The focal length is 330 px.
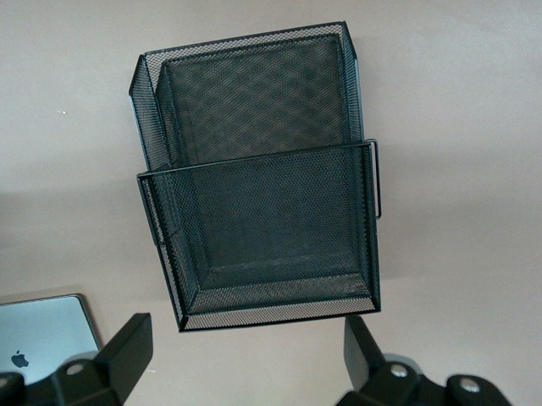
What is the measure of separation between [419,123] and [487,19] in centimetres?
15.4

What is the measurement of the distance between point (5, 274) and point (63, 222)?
0.154 m

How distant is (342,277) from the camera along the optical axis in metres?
0.470

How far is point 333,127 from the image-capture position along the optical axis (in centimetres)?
47.4

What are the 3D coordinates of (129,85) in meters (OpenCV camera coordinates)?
(-0.206, -0.171, 0.466)

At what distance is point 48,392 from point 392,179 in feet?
1.553

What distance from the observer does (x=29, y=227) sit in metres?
0.533

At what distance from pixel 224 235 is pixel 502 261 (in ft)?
1.472

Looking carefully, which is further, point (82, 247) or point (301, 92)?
point (82, 247)

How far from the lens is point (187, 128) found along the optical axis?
48.2cm

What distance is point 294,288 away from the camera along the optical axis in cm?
44.7

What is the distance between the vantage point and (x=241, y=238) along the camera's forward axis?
0.525m

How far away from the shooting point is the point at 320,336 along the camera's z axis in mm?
572

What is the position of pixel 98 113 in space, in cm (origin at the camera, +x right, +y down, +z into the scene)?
(-25.7, -13.4, 47.9)

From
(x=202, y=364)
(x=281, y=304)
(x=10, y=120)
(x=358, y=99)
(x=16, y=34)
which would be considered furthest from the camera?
(x=202, y=364)

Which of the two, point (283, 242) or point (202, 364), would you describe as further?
point (202, 364)

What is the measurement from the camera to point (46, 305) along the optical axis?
56.5cm
